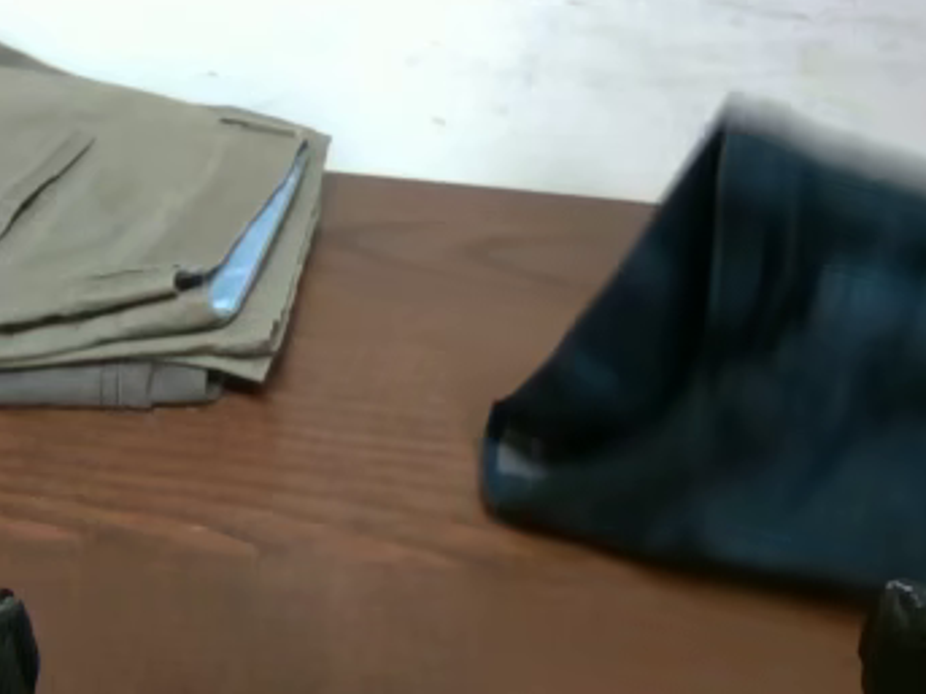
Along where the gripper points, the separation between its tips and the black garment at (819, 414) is 21.1 cm.
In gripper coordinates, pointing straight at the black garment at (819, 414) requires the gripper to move down.
